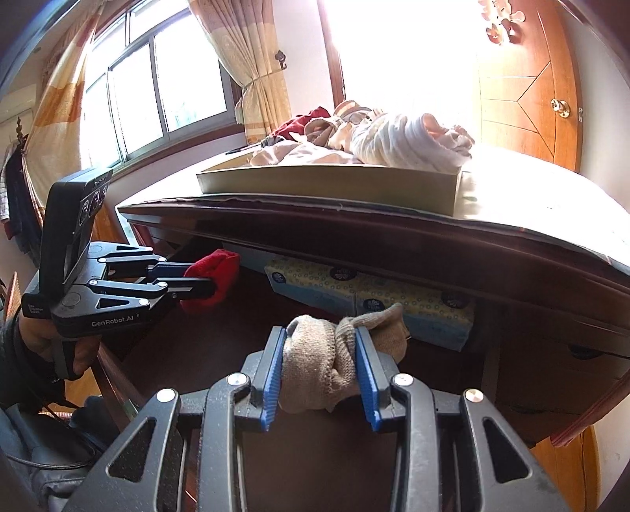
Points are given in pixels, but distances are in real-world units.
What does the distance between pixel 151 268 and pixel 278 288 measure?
0.18m

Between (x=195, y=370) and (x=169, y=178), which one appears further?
(x=169, y=178)

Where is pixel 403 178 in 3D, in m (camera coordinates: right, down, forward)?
(0.059, -0.064, 0.151)

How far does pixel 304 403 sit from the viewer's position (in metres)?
0.10

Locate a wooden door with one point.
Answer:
[528,87]

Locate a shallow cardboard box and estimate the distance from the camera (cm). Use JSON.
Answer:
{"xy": [327, 189], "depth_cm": 18.9}

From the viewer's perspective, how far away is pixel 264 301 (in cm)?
33.7

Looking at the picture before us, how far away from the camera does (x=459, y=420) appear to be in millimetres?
59

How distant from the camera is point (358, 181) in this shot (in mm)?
171

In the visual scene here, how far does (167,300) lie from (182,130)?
160.5 cm

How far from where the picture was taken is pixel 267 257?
34.3cm

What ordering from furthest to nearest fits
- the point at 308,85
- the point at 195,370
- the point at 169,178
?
the point at 308,85 > the point at 169,178 > the point at 195,370

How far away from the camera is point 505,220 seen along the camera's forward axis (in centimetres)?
13.2

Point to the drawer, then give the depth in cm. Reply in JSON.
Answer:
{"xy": [197, 347], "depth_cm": 28.4}

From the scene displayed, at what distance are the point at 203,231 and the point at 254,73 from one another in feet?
3.77

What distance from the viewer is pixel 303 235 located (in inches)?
8.34

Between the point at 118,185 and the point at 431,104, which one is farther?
the point at 118,185

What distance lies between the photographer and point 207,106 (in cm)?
116.8

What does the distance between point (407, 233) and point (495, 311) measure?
0.359 ft

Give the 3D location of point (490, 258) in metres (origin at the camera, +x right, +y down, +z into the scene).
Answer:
(0.117, -0.008, 0.134)
